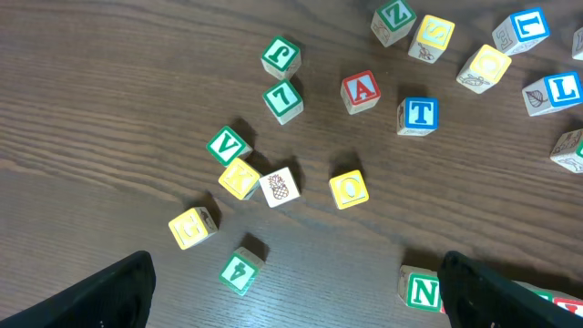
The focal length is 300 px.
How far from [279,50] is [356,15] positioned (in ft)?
0.338

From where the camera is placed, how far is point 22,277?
0.319 metres

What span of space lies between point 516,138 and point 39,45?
0.548m

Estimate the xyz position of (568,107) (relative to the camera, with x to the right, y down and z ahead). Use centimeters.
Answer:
(27.9, -5.7, 29.7)

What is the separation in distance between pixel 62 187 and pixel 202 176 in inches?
6.41

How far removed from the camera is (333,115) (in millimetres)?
315

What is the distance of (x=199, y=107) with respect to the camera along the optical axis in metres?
0.327

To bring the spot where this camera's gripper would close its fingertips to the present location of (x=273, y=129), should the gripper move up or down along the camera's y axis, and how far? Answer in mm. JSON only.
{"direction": "up", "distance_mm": 71}

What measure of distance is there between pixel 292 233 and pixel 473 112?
224mm

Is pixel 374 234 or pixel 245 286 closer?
pixel 245 286

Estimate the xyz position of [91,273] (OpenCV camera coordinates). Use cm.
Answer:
(-21.6, 11.7, 31.4)

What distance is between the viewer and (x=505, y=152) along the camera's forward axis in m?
0.297

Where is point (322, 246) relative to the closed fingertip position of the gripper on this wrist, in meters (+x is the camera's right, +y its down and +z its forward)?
(0.030, 0.049, 0.204)

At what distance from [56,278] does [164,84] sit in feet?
0.789

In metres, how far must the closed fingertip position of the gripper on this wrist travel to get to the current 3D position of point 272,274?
0.219

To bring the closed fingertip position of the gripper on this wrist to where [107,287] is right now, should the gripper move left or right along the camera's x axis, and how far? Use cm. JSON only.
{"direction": "left", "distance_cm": 4.7}

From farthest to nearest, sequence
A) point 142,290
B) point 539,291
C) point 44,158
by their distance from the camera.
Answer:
point 44,158 > point 539,291 > point 142,290

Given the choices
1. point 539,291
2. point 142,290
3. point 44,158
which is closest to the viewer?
point 142,290

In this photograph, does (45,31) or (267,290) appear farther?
(45,31)

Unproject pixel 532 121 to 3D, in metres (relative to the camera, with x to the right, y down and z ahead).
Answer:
(0.243, -0.044, 0.299)

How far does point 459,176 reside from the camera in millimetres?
297

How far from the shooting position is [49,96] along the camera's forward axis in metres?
0.344

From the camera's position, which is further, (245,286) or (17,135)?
(17,135)

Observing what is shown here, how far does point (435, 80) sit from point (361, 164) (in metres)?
0.120

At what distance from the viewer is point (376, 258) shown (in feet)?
0.964

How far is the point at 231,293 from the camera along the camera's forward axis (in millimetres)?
300

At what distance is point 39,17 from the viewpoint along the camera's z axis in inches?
14.08
